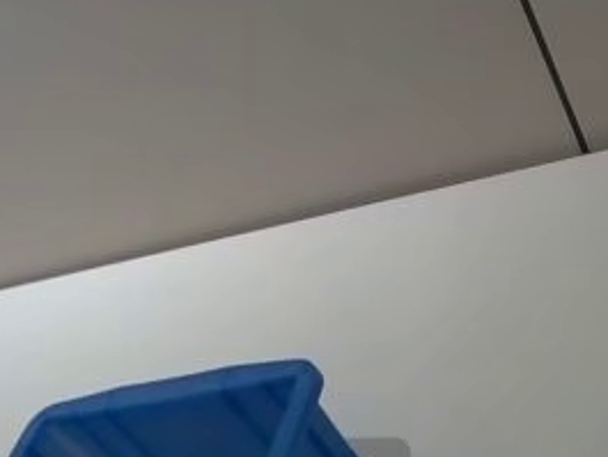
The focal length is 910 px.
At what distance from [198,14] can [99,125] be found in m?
0.132

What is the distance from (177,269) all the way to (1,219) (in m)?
0.183

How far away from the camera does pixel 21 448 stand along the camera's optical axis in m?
0.471

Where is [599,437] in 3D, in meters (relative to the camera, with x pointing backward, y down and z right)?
(-0.383, 0.092, 0.130)

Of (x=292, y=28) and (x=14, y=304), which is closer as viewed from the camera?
(x=292, y=28)

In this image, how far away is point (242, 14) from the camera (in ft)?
1.929

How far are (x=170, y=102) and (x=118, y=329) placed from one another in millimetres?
166

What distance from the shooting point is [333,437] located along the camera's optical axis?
41.1 centimetres

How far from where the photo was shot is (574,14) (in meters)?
0.509

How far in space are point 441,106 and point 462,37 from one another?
5.1cm

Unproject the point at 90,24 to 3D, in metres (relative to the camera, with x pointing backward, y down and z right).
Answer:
(-0.633, -0.137, -0.141)

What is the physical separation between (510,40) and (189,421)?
0.943 ft

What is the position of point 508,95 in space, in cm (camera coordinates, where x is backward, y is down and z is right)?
(-55.7, -8.3, 12.8)

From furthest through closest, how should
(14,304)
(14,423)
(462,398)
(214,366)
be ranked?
(14,304) → (14,423) → (214,366) → (462,398)

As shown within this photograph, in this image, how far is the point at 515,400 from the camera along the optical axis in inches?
16.69

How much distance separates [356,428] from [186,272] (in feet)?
0.824

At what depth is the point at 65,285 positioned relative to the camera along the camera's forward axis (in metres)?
0.760

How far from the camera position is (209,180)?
680mm

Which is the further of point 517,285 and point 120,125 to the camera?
point 120,125

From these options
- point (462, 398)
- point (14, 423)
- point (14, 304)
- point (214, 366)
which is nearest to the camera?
point (462, 398)

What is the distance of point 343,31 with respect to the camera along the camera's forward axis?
569 mm

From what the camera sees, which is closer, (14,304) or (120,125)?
(120,125)

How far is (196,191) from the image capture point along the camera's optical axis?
0.693 metres
